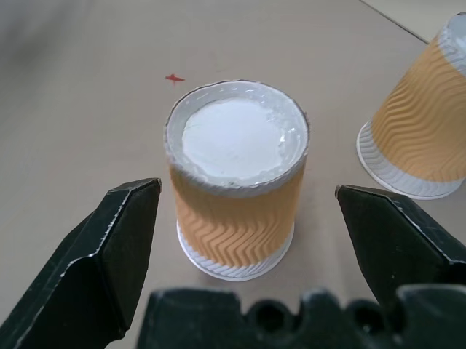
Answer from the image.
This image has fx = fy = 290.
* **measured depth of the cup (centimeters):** 10.0
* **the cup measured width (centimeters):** 5.6
